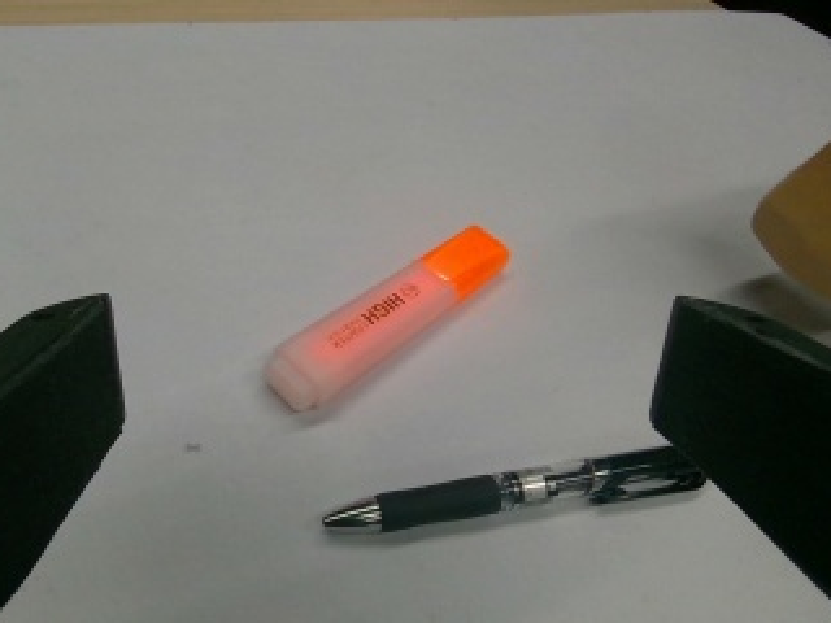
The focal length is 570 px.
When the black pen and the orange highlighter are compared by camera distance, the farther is the orange highlighter.
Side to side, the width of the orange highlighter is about 2 cm.
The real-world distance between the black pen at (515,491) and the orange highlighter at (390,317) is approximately 7 cm.
